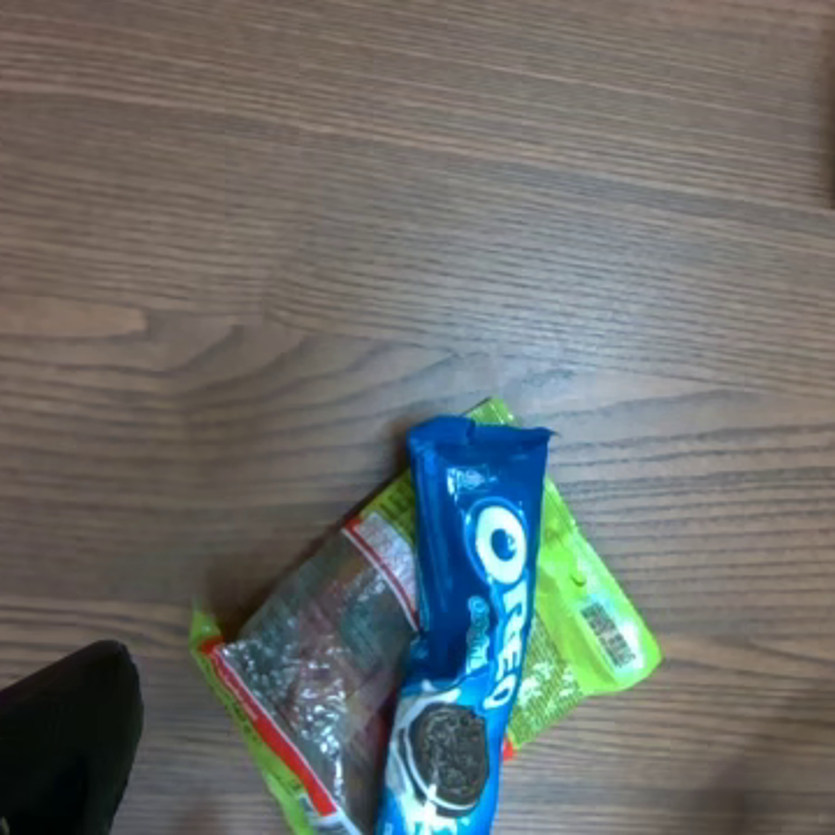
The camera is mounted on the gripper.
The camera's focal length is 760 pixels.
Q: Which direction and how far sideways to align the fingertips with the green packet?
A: 87 millimetres left, approximately.
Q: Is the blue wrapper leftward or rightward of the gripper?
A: Hmm, left.
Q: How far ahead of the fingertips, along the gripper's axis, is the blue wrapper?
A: Approximately 180 millimetres.
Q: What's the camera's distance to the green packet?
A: I'd say 293 millimetres.
